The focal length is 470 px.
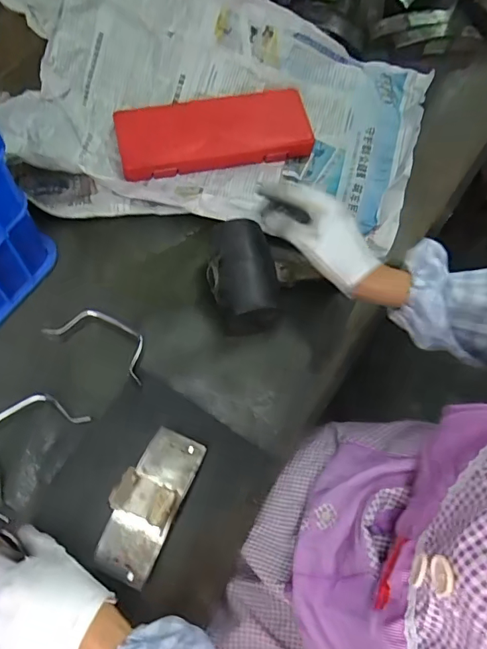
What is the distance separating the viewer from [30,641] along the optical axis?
318 mm

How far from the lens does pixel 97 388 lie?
54.2cm

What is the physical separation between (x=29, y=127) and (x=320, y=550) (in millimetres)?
586

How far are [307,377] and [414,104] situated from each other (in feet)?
1.45

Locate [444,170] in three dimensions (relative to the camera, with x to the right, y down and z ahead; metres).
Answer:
(0.312, -0.239, 0.783)

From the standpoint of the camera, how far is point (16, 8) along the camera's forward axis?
0.74 meters

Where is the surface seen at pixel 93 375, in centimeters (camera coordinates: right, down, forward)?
(-17.9, 6.2, 54.4)

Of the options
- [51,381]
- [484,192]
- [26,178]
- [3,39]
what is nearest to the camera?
[51,381]

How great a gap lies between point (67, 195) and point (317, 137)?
35.2 cm

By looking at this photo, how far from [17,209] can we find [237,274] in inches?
9.08

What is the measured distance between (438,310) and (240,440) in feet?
0.77

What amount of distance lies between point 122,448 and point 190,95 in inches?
19.27

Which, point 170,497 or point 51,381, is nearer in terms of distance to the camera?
point 170,497

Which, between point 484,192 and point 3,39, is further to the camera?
point 484,192

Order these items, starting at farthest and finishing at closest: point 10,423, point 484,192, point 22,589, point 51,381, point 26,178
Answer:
1. point 484,192
2. point 26,178
3. point 51,381
4. point 10,423
5. point 22,589

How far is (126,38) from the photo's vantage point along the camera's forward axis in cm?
63.7

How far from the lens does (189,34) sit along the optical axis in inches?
25.45

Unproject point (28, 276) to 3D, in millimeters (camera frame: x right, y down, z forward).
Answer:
(-248, -55, 532)

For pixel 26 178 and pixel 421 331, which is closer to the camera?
pixel 421 331

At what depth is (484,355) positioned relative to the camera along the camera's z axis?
0.50 meters

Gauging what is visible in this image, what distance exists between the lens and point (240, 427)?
1.665 feet

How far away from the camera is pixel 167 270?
58.5 centimetres

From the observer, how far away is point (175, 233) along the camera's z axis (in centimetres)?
60.2
